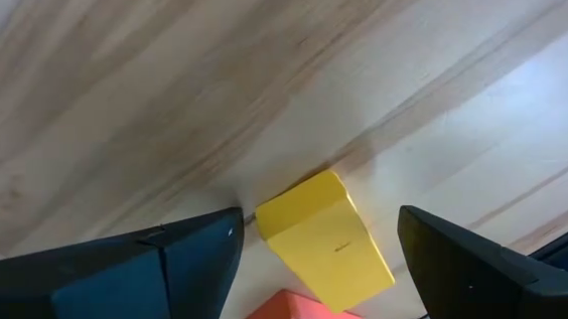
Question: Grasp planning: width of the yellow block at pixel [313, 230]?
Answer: 2.8 cm

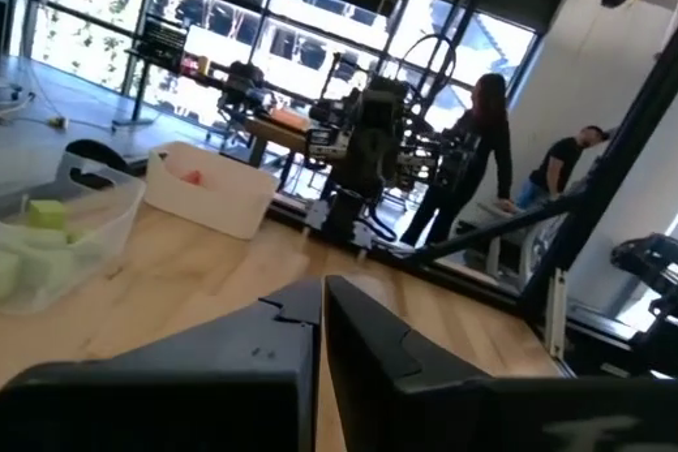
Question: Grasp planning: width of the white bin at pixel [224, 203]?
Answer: 18.1 cm

